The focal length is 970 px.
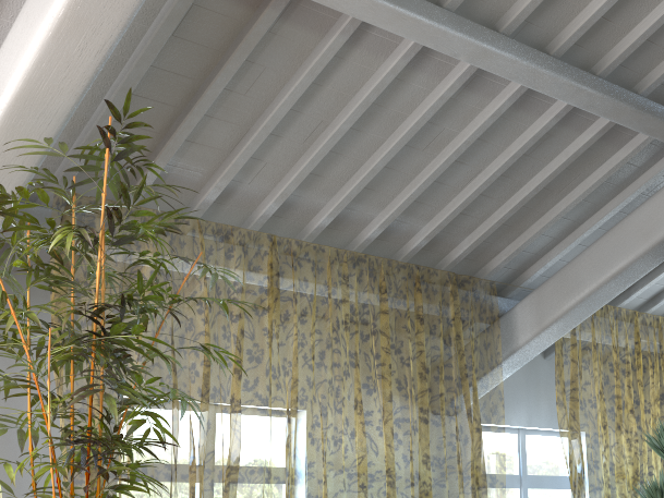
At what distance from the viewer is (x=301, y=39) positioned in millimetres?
4873

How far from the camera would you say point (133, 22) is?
4.48 metres

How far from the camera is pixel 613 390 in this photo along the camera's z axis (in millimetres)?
14101

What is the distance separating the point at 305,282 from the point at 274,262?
205 inches

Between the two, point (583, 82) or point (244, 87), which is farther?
point (583, 82)

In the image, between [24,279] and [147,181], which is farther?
[24,279]

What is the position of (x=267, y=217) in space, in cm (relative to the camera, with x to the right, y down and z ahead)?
(-39, -19, 589)

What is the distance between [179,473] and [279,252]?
2.69 meters

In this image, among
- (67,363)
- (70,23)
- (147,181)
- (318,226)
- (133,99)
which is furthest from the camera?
(318,226)

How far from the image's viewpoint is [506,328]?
7.32m

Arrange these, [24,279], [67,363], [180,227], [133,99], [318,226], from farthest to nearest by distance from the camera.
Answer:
[180,227]
[318,226]
[24,279]
[133,99]
[67,363]

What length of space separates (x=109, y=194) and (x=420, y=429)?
10451 mm

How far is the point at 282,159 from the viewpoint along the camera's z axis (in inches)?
220

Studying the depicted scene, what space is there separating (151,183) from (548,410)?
4853mm

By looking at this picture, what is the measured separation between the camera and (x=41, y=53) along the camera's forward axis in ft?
12.3

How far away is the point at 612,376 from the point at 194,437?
6.86m

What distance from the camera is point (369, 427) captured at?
36.0 ft

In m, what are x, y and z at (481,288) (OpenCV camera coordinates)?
(1.86, 0.49, 12.18)

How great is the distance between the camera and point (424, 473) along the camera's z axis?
14134 millimetres

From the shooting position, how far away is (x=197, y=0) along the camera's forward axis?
4.48 m

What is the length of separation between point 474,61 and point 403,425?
22.7 feet

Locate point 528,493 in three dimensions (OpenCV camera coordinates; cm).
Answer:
(173, 215, 859)

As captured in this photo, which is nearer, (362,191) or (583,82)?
(583,82)
